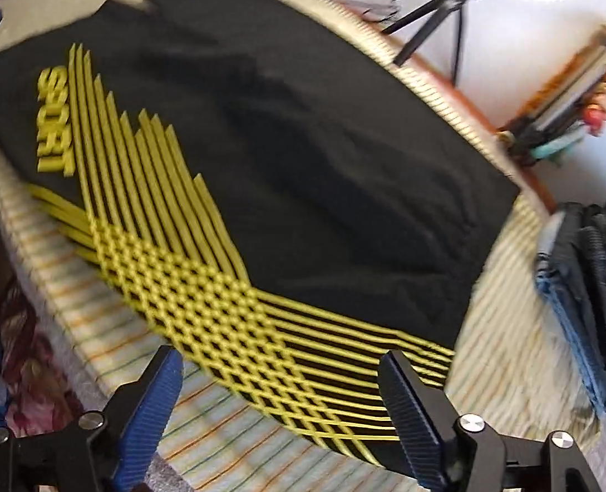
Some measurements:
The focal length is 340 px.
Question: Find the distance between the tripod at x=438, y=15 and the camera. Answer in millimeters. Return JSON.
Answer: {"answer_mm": 393}

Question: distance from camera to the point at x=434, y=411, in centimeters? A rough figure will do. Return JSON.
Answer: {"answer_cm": 8}

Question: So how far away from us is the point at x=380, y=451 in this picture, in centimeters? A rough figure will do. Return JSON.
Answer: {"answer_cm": 15}

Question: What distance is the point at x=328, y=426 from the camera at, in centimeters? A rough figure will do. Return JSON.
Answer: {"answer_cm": 15}

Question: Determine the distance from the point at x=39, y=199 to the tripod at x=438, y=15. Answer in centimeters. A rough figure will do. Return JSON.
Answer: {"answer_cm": 53}

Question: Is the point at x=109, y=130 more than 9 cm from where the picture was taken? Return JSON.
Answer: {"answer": true}

